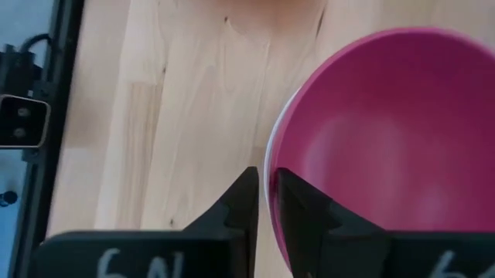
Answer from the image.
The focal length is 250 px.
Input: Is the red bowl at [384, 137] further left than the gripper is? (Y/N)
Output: N
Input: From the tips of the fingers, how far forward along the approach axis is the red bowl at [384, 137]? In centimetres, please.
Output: The fingertips would come level with the red bowl at [384, 137] after a forward move of 4.8 centimetres.
